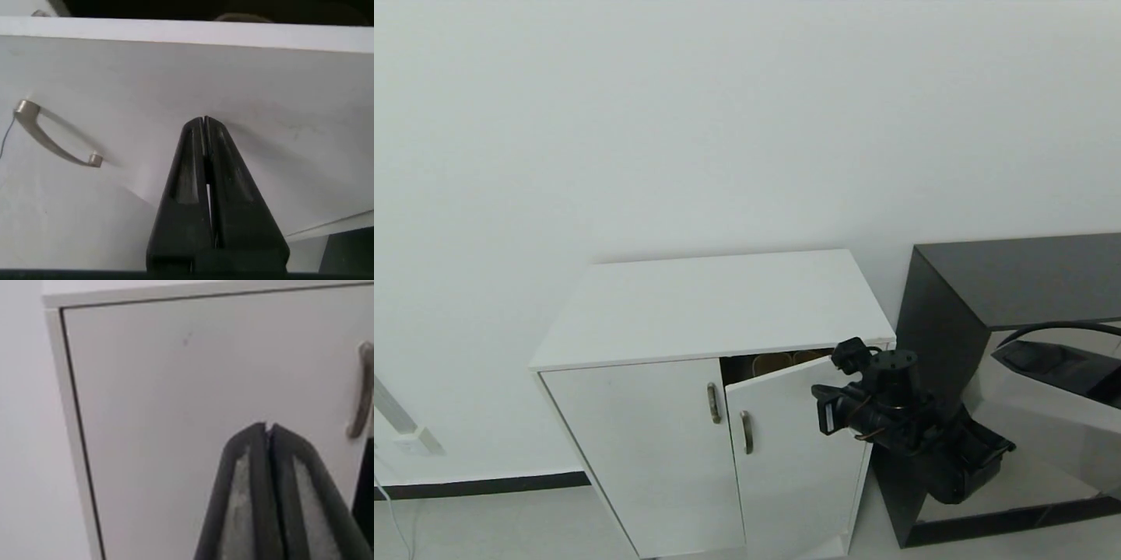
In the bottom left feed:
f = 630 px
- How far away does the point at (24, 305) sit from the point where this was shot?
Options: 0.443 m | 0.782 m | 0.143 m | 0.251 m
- 0.782 m
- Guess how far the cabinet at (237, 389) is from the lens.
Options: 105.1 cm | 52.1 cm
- 52.1 cm
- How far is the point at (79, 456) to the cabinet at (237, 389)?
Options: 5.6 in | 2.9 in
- 5.6 in
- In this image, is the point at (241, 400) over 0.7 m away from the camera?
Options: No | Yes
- No
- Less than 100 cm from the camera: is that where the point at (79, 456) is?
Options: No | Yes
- Yes
